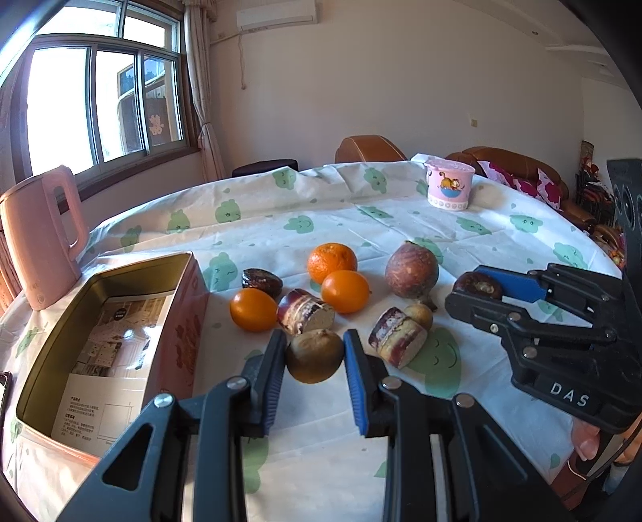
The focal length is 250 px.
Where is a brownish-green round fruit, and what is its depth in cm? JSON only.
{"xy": [315, 355], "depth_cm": 10.4}
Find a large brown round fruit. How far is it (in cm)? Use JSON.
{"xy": [411, 270], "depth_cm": 18.4}
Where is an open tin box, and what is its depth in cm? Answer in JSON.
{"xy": [108, 345], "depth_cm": 17.0}
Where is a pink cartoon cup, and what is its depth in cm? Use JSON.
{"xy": [449, 183], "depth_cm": 37.1}
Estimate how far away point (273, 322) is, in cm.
18.5
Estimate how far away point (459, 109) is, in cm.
186.3
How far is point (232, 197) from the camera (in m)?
0.397
